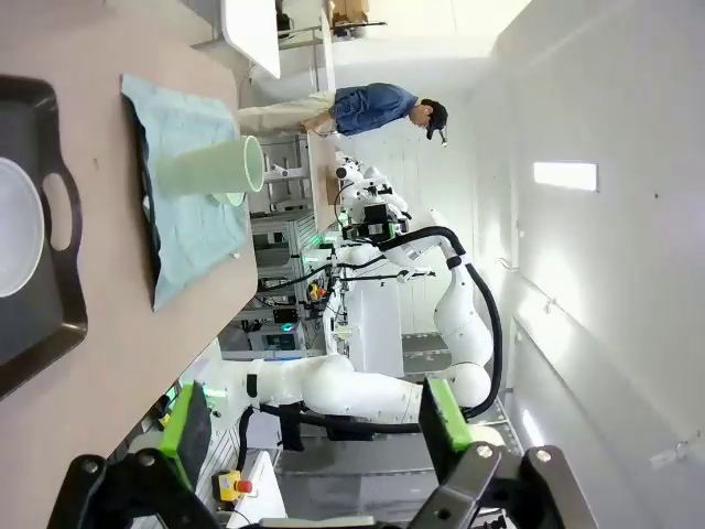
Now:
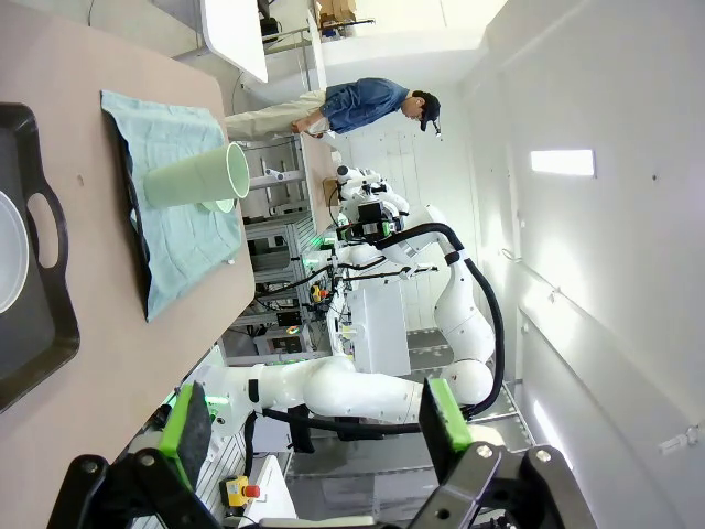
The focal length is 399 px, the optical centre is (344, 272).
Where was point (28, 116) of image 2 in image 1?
[49, 94]
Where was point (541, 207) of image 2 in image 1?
[541, 218]
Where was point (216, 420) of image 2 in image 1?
[212, 413]
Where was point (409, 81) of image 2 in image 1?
[416, 86]
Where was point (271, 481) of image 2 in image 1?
[263, 477]
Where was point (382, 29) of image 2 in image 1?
[394, 32]
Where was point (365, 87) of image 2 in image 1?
[374, 92]
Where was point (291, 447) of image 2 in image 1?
[280, 445]
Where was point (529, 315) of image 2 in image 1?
[523, 325]
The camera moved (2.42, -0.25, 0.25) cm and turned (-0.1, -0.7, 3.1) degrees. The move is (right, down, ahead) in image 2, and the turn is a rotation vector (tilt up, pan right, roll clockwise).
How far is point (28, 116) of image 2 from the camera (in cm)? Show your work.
In image 1: (49, 94)
Lens distortion: too large to triangulate
Depth ~ 31.2 cm
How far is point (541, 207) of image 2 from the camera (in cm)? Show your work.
In image 1: (541, 218)
Lens distortion: too large to triangulate
Depth ~ 339.2 cm
